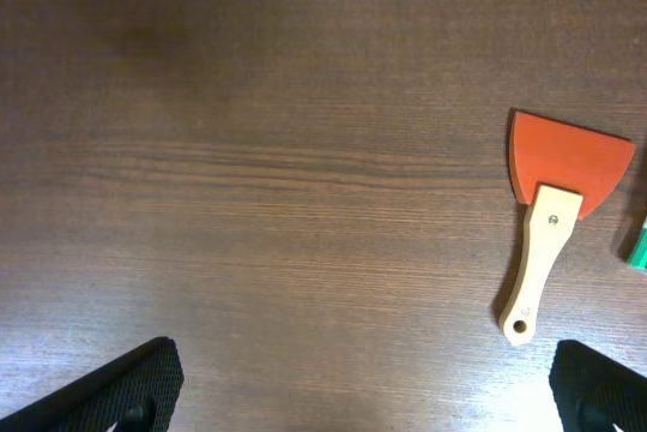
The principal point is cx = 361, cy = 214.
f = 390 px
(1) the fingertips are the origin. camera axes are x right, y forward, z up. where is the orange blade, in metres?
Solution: (0.166, 0.214, 0.080)
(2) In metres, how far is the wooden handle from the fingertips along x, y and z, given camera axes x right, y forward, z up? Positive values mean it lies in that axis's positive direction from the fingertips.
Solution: (0.150, 0.210, 0.035)
